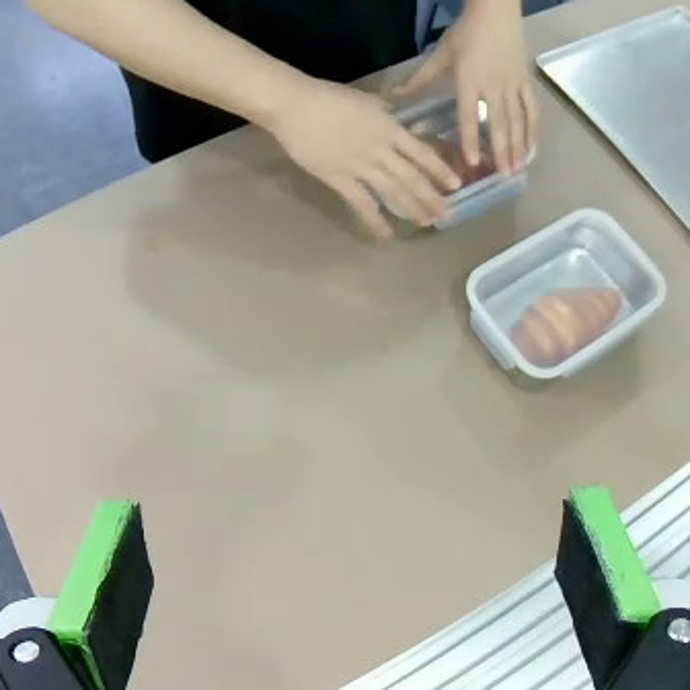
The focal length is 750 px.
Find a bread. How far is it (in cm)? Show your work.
Position in the image: (567, 317)
Endpoints: (550, 293), (585, 346)
Span in the image = √((585 − 550)² + (346 − 293)²) = 64 px
Real span ≈ 6.4 cm
Depth = focal length × real span / span in the image = 750 × 6.4 / 64 = 75.0 cm
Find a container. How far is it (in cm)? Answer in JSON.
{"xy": [586, 249], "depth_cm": 78.6}
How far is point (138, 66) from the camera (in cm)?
65.8
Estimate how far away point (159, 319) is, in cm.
75.2
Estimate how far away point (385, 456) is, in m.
0.693
